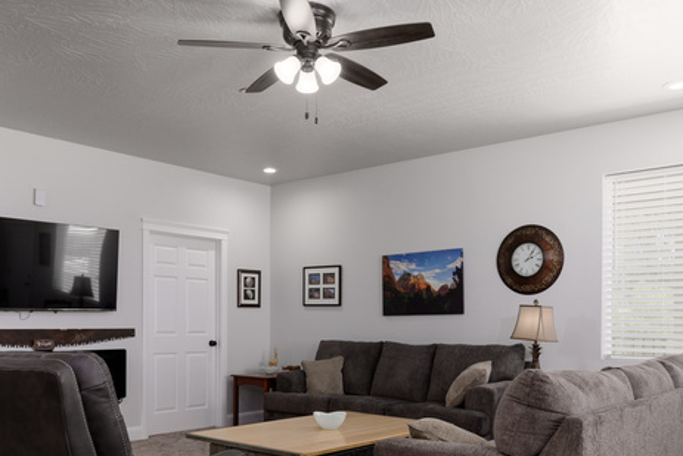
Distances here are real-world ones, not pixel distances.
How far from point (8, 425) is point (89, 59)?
8.69 ft

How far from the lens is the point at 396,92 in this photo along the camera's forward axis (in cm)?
462

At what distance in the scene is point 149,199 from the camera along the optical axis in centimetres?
641

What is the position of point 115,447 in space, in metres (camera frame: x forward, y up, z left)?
(1.99, -0.69, 0.71)

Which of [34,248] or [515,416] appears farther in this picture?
[34,248]

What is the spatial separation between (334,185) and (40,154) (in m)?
2.87

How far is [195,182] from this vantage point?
686 cm

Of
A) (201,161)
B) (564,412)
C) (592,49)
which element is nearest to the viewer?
(564,412)

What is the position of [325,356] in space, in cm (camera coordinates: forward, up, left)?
(651, -129, 17)

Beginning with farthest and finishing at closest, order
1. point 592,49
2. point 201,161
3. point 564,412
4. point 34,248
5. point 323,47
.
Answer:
point 201,161 > point 34,248 > point 592,49 > point 323,47 > point 564,412

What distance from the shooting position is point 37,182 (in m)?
5.56

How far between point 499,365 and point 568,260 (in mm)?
998

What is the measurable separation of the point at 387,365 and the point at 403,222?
1.41 m

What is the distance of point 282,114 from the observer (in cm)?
504

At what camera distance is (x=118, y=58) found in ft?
13.1

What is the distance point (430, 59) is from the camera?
4.08 metres

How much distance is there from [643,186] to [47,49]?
4.22 meters

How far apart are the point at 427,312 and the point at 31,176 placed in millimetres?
3644

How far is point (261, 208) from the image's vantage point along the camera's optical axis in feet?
24.9

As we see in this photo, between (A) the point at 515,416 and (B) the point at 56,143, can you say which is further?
(B) the point at 56,143

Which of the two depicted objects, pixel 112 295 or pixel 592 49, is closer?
pixel 592 49

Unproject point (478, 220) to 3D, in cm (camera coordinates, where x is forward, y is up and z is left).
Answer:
(601, 3, -119)

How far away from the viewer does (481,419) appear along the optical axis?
4.79 meters
